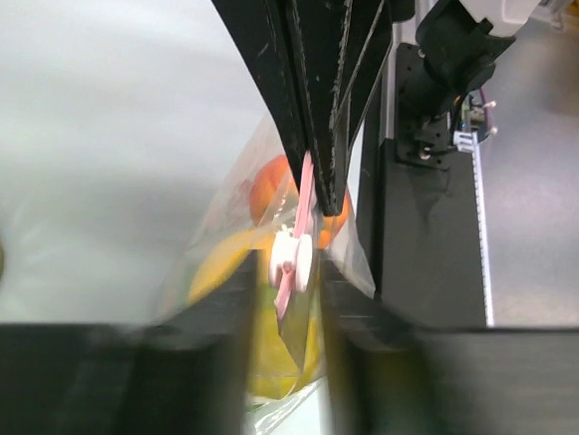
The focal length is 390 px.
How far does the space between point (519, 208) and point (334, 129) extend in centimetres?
42.9

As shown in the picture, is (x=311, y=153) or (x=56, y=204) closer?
(x=311, y=153)

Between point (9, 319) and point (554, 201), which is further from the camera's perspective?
point (554, 201)

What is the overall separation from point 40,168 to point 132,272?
0.141 meters

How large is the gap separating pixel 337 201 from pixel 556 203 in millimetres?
456

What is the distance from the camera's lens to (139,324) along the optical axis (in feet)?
1.107

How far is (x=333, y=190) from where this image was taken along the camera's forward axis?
0.148 m

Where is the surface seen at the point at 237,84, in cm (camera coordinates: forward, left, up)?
(46.2, 6.2, 16.0)

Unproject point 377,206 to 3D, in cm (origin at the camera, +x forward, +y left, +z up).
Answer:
(44.0, -9.9, 1.4)

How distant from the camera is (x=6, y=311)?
320mm

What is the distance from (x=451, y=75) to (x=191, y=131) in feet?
0.921

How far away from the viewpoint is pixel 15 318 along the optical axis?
12.59 inches

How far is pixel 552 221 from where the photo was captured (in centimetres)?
47.0

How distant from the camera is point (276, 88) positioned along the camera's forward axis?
125 millimetres

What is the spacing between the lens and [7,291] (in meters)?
0.326

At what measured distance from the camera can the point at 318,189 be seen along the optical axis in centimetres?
14.4

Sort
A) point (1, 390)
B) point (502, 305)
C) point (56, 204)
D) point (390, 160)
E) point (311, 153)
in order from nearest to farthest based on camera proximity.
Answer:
point (1, 390), point (311, 153), point (56, 204), point (502, 305), point (390, 160)

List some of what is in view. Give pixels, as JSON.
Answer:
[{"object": "white-pink slider", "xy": [293, 255]}]
